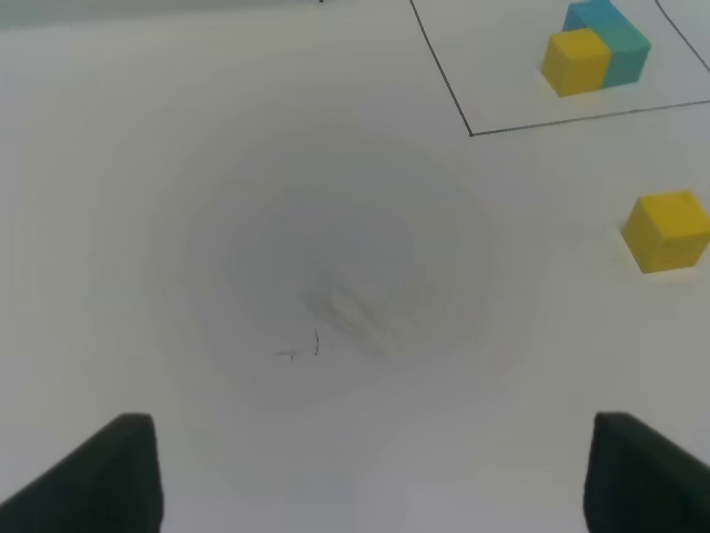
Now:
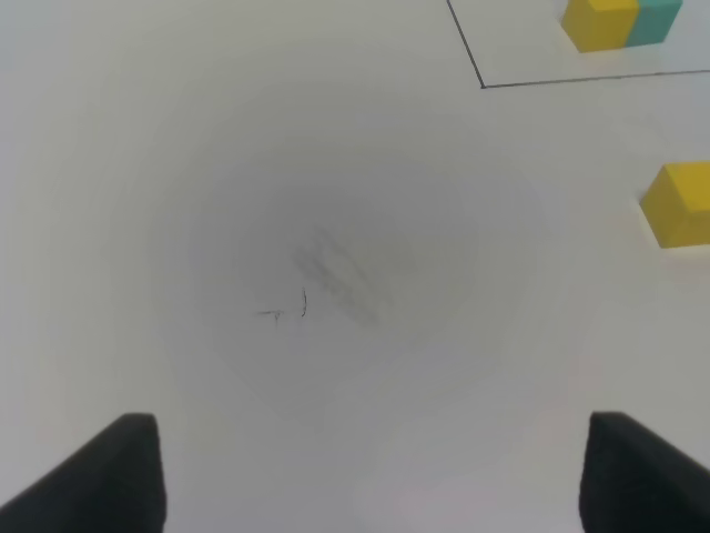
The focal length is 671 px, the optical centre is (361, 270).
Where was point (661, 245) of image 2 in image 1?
[643, 271]
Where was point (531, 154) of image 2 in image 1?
[518, 194]
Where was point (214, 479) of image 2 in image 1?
[241, 505]
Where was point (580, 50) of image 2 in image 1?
[560, 94]
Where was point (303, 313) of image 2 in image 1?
[315, 351]
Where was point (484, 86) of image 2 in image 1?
[472, 133]
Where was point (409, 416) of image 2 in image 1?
[416, 440]
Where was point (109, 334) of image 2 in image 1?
[142, 380]
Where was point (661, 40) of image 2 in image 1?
[636, 80]
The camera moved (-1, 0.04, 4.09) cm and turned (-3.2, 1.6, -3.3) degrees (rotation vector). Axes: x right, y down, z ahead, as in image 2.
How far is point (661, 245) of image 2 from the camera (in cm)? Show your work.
In image 1: (643, 271)
Lens distortion: small
Without the rotation = (643, 271) rotated by (3.2, -1.6, 3.3) degrees = (622, 249)
Shift in x = 622 - 661 = -39 px
Pixels from centre = 622 - 361 = 261 px
Depth = (focal length * move right - pixels from centre * move ahead) / shift = (671 * (-1) - 261 * 4.09) / (-39) = (-671 - 1067.49) / (-39) = -1738.49 / (-39) = 44.6 cm
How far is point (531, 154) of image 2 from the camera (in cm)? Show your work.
In image 1: (518, 194)
Lens distortion: small
Without the rotation = (518, 194) rotated by (3.2, -1.6, 3.3) degrees = (505, 165)
Shift in x = 505 - 531 = -26 px
Pixels from centre = 505 - 361 = 144 px
Depth = (focal length * move right - pixels from centre * move ahead) / shift = (671 * (-1) - 144 * 4.09) / (-26) = (-671 - 588.96) / (-26) = -1259.96 / (-26) = 48.5 cm
